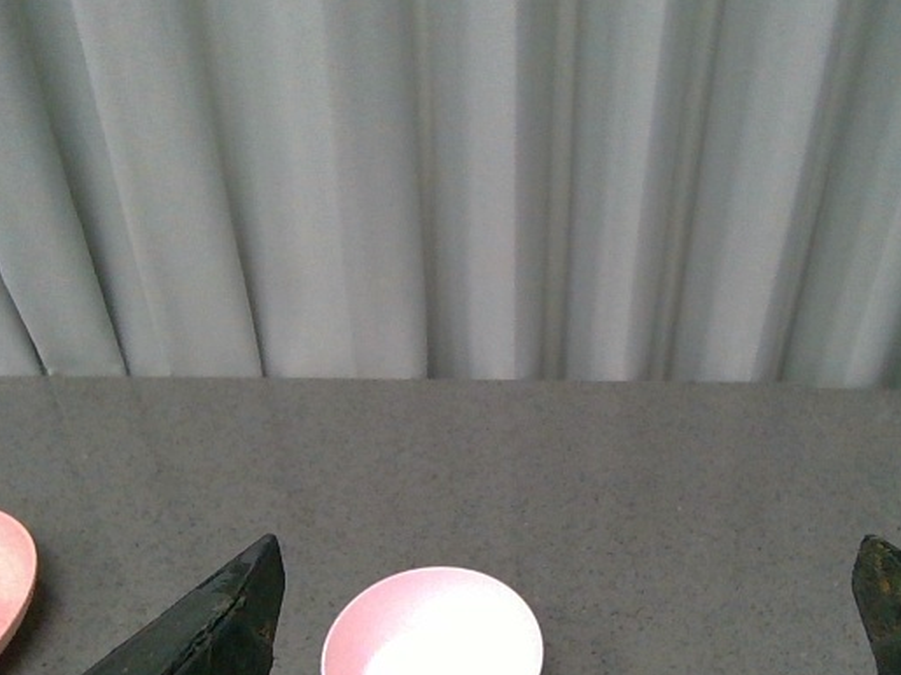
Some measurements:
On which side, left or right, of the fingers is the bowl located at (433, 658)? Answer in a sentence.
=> To center on the bowl located at (433, 658), the arm must translate left.
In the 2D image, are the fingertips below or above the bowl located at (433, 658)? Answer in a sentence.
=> In the 2D image, the fingertips are above the bowl located at (433, 658).
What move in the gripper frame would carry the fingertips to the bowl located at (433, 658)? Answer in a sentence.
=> The hand-frame displacement from the fingertips to the bowl located at (433, 658) is 49 mm to the left, 288 mm down and 217 mm forward.
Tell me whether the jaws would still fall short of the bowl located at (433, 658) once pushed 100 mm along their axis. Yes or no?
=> Yes.
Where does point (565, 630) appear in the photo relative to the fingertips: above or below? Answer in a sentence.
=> In the photo, point (565, 630) is below the fingertips.
